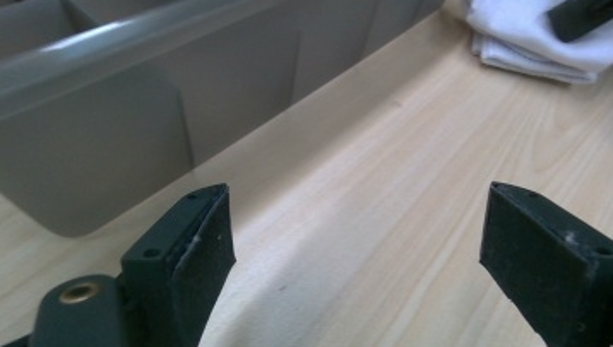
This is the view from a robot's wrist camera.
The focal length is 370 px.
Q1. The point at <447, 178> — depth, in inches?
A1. 7 in

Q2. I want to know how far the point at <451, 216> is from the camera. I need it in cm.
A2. 17 cm

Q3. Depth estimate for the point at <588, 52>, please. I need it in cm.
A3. 21 cm

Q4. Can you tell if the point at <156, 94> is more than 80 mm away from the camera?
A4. yep

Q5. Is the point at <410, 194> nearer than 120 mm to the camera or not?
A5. nope

